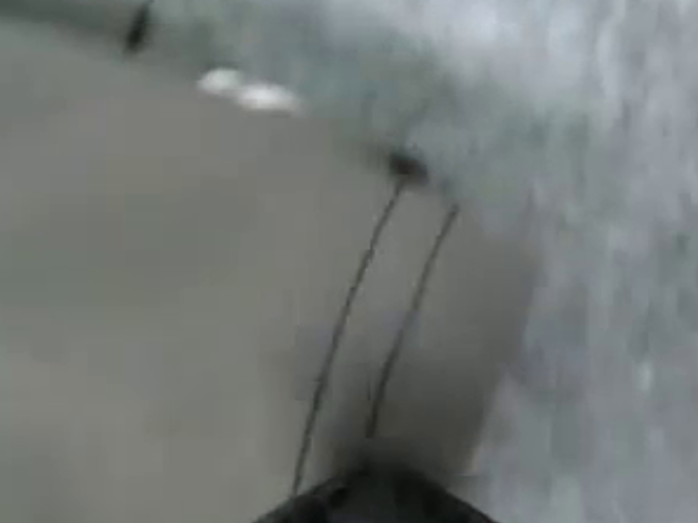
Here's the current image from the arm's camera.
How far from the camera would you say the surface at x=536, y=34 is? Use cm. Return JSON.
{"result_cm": 15.2}
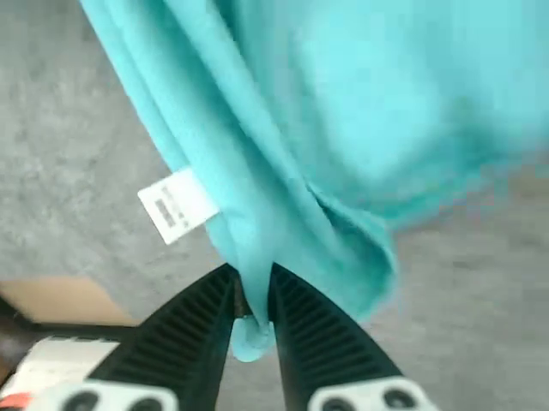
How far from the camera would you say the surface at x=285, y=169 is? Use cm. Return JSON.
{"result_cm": 13.9}
